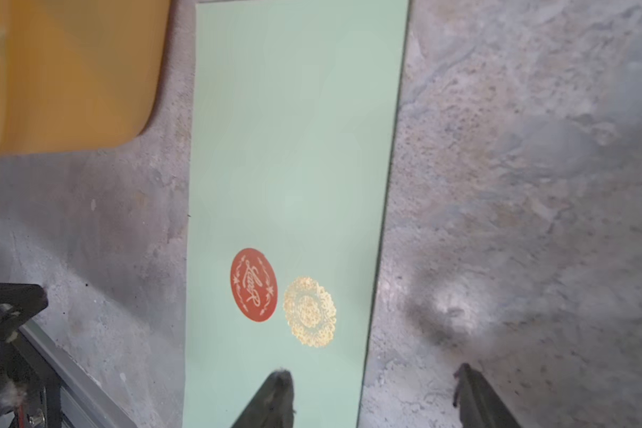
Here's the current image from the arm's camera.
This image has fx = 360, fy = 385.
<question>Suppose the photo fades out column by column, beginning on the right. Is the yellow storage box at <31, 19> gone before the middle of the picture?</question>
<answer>no</answer>
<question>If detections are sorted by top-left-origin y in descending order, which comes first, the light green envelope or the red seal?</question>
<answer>the red seal</answer>
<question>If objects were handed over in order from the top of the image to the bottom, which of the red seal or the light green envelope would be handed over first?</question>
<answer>the light green envelope</answer>
